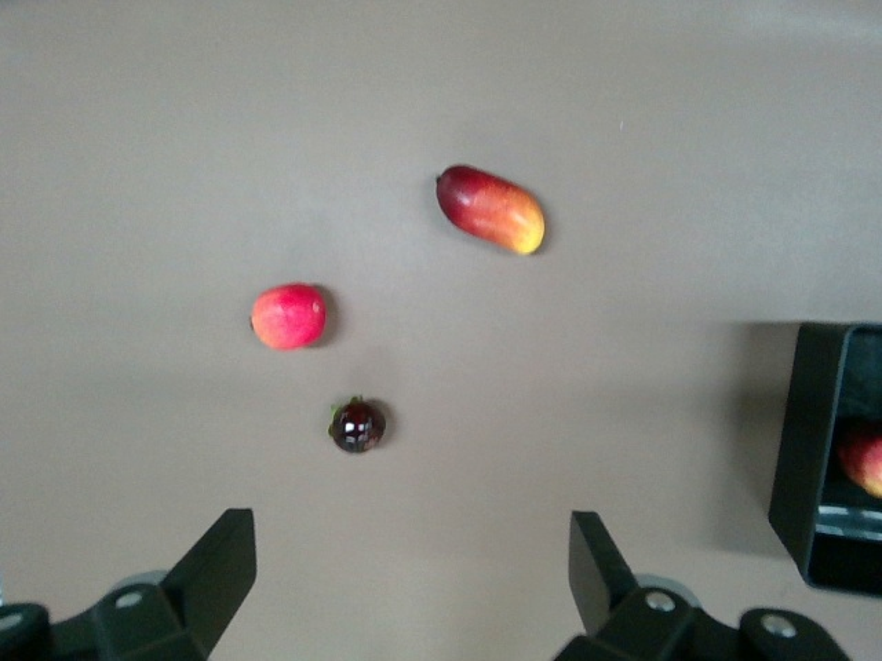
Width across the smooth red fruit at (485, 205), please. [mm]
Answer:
about 60 mm
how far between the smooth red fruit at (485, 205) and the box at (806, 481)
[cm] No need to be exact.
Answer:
about 40 cm
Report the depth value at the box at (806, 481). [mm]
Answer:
about 497 mm
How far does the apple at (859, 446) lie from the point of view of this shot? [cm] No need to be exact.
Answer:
about 50 cm
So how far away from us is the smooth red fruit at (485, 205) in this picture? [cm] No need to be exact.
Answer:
about 52 cm
